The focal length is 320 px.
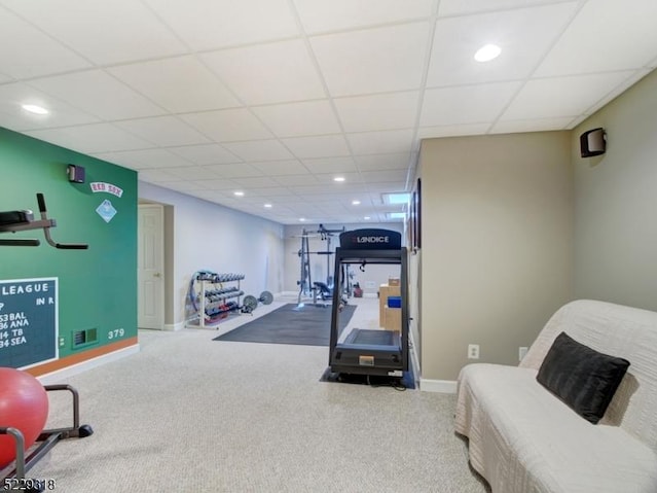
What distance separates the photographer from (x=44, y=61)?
183 cm

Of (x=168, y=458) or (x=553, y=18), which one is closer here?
(x=553, y=18)

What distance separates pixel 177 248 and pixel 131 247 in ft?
4.17

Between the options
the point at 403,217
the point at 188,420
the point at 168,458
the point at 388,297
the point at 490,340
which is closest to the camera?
the point at 168,458

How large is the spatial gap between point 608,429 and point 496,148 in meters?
2.28

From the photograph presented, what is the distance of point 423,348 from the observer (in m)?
3.01

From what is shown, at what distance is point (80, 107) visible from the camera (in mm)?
2404

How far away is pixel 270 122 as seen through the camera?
2.66 metres

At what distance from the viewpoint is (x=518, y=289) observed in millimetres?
2856

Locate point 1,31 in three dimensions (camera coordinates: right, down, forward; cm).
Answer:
(-164, -108, 159)

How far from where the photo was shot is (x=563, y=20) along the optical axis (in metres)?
1.49

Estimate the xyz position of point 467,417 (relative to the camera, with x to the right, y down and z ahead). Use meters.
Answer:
(0.94, 1.15, 2.12)

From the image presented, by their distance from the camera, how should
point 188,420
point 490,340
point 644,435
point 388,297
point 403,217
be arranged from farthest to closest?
point 403,217, point 388,297, point 490,340, point 188,420, point 644,435

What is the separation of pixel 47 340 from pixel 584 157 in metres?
5.18

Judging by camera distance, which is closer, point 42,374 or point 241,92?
point 241,92

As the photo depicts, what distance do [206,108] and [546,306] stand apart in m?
3.33

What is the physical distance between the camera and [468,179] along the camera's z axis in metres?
2.95

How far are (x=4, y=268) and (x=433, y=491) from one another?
12.5 ft

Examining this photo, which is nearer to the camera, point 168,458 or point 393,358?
point 168,458

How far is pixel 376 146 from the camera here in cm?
324

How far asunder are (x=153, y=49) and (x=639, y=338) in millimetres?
2956

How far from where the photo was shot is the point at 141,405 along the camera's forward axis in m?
2.71

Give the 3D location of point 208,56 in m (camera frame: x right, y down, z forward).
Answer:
(-0.68, -1.07, 1.77)
